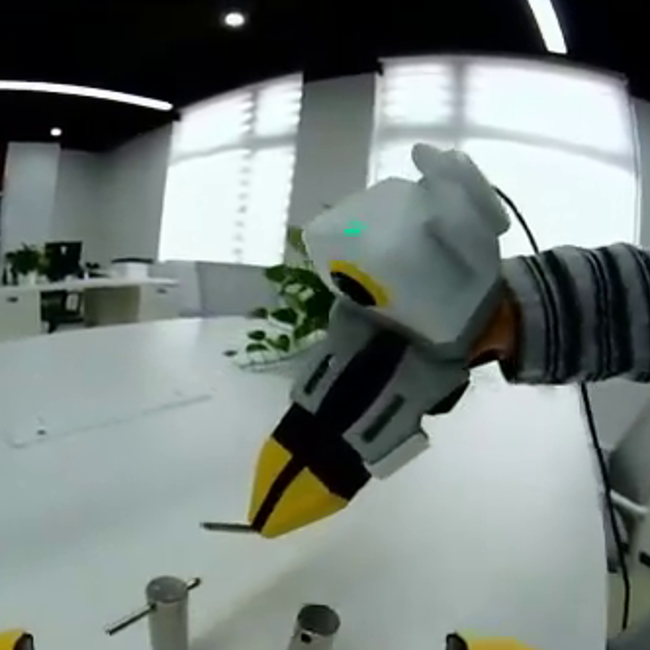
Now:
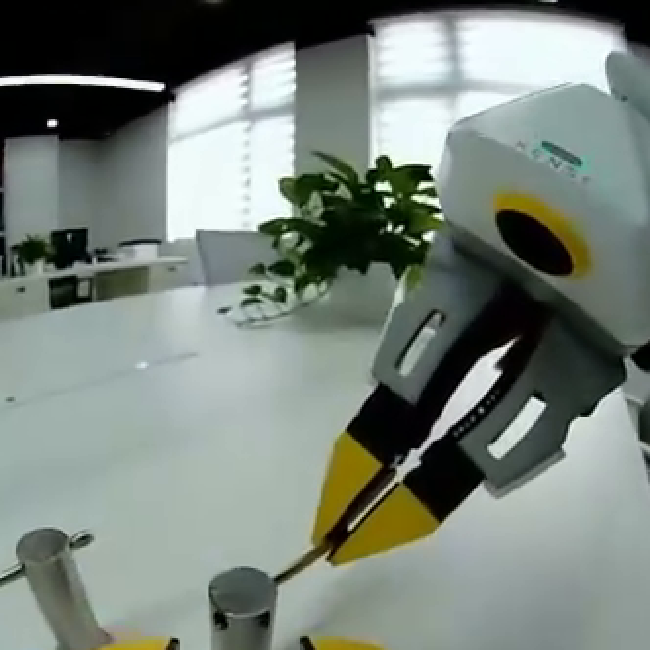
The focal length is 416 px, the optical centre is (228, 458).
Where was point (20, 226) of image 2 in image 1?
[16, 233]
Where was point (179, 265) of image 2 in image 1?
[168, 287]
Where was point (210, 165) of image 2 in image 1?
[208, 189]
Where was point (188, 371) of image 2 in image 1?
[205, 415]
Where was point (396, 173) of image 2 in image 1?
hidden
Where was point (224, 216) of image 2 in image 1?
[217, 242]
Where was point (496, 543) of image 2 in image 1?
[470, 584]
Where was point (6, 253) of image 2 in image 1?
out of view
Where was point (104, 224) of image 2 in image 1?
[98, 239]
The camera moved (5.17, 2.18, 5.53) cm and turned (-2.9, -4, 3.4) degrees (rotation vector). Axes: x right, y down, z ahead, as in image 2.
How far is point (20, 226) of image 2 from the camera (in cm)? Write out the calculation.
In image 1: (16, 233)
Lens distortion: too large to triangulate
Estimated depth ≈ 376.4 cm
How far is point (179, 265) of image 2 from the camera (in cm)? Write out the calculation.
In image 1: (168, 287)
Lens distortion: too large to triangulate
Estimated depth ≈ 291.0 cm
